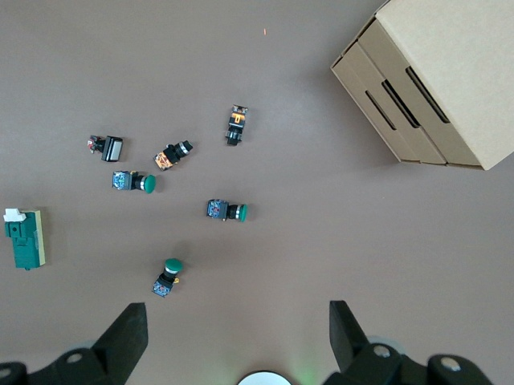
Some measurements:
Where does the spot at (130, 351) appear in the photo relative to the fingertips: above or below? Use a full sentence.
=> In the photo, the spot at (130, 351) is below the fingertips.
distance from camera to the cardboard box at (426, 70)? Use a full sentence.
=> Measured from the camera, the cardboard box is 0.374 m away.
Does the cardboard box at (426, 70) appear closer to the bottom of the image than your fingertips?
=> No.
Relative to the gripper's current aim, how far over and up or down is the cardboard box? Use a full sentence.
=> For a straight-on approach to the cardboard box, shift the end effector 0.216 m to the right and 0.185 m up.
